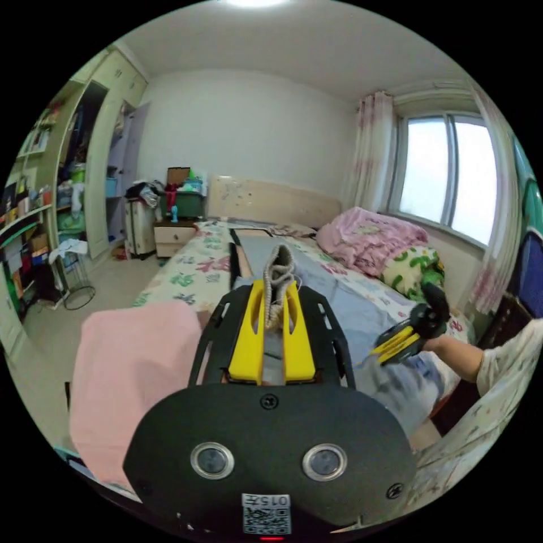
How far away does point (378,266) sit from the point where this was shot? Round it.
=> 1.4 m
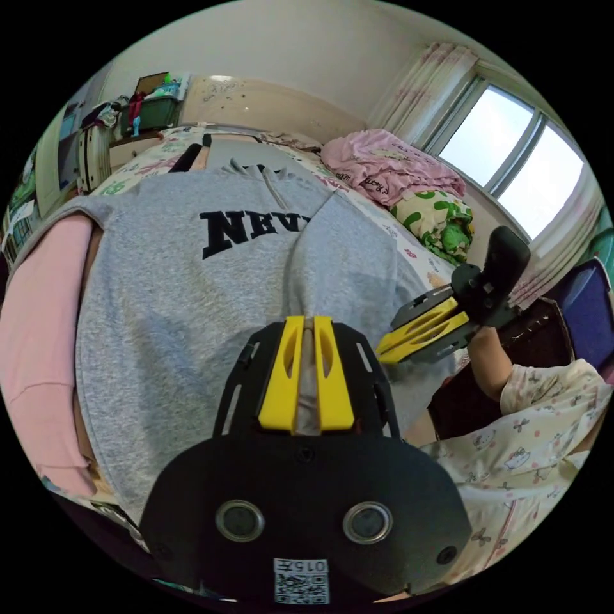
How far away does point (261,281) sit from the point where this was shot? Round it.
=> 0.3 m
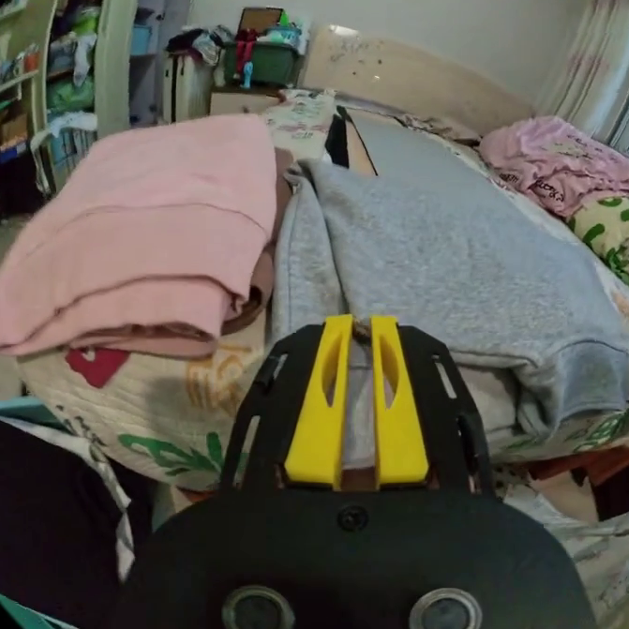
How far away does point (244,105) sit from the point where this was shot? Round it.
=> 2.0 m
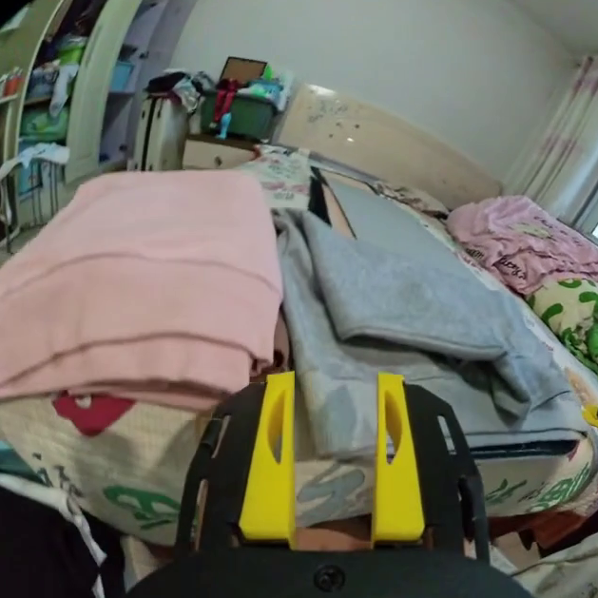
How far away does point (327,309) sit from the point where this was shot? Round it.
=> 0.4 m
